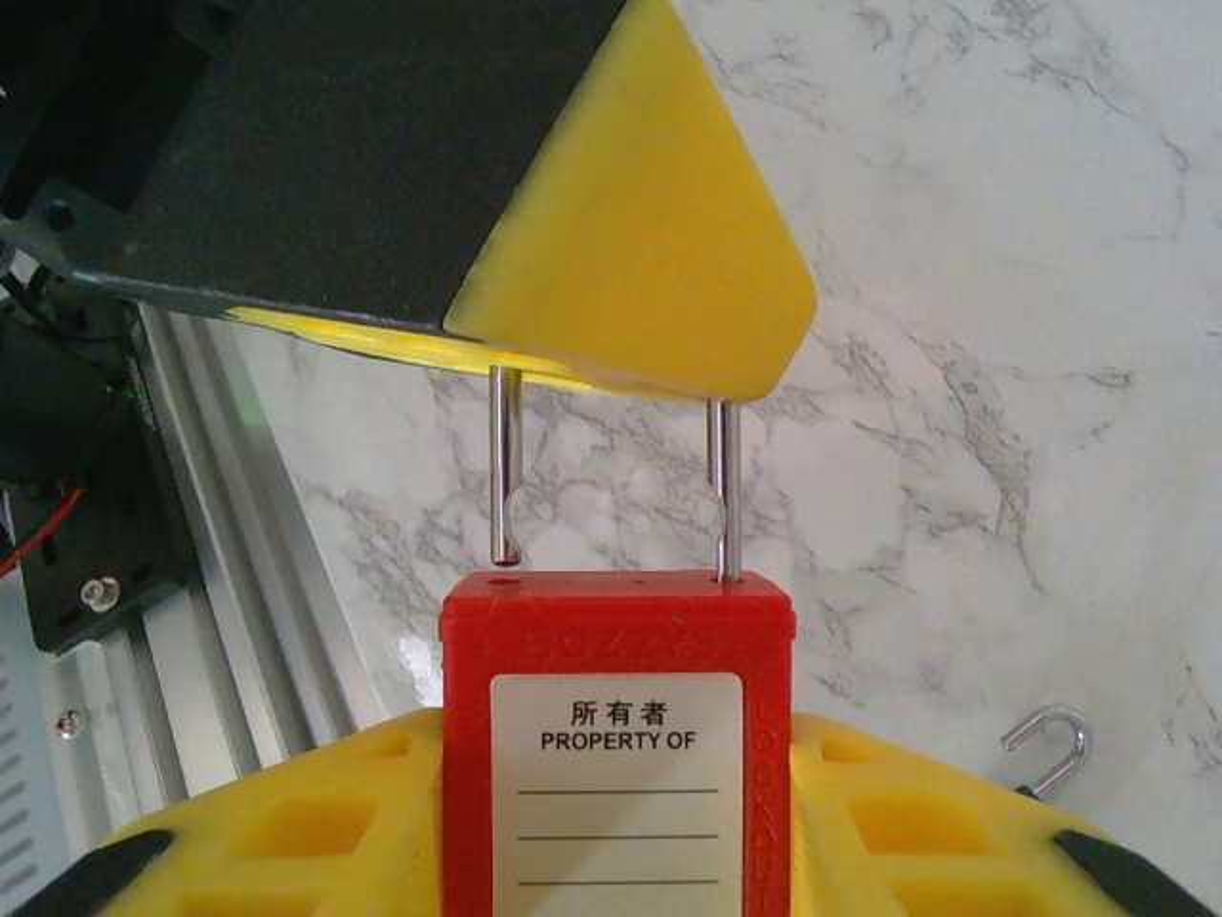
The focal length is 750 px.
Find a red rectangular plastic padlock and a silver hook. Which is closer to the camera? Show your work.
Red rectangular plastic padlock: pixel (621, 702), depth ≈ 7.9 cm
Silver hook: pixel (1058, 711), depth ≈ 21.2 cm
Compare the depths: 7.9 < 21.2
Answer: red rectangular plastic padlock
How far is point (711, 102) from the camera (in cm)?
6.9
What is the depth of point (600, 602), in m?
0.079
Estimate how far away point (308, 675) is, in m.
0.279
